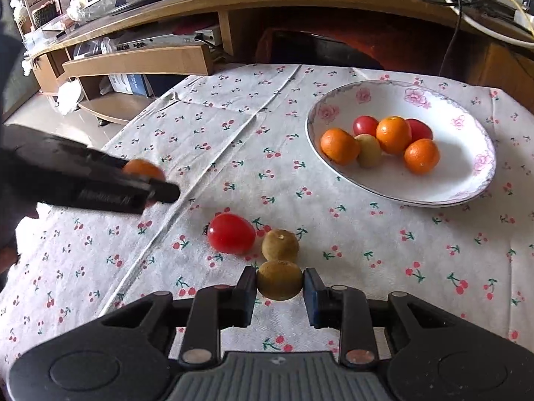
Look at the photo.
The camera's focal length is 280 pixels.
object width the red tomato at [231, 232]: 3.6 centimeters
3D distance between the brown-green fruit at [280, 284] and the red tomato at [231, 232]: 7.1 centimeters
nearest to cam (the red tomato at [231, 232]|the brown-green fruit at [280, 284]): The brown-green fruit
